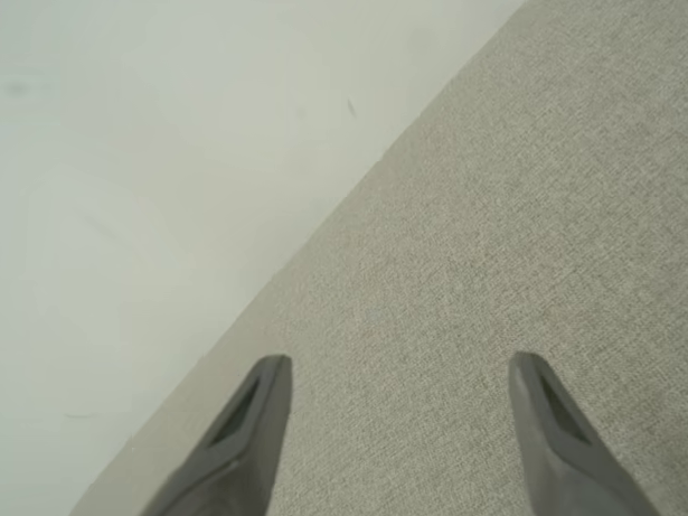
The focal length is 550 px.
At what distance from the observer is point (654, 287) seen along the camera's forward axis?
0.157 meters

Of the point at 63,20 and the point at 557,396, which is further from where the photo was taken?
the point at 63,20

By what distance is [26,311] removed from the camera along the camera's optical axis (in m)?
0.674

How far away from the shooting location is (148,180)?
589 mm

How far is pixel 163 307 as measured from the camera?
0.679m

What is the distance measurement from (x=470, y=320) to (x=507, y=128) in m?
0.110

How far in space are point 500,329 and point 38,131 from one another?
51.6 cm

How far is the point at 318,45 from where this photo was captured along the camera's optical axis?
1.715 feet

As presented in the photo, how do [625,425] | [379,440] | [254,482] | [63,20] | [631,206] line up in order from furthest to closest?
[63,20], [379,440], [631,206], [625,425], [254,482]

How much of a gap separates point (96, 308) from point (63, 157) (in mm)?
186

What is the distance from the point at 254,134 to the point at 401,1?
185 millimetres

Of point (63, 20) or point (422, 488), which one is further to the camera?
point (63, 20)

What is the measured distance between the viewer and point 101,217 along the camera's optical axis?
0.610m

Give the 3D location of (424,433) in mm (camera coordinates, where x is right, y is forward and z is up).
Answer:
(30, 200, -66)

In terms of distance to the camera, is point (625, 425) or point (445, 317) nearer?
point (625, 425)

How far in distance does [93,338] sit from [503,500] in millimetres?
643

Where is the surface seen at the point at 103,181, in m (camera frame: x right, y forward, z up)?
(-0.237, 0.589, 0.074)

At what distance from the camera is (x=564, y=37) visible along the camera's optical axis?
27.9cm

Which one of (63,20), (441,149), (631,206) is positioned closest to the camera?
(631,206)

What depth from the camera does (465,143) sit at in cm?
29.7

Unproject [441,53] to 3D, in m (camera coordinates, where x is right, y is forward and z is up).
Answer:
(0.093, 0.530, 0.193)

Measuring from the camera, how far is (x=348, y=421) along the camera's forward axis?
24.2 centimetres

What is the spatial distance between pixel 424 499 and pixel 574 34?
23.2 centimetres
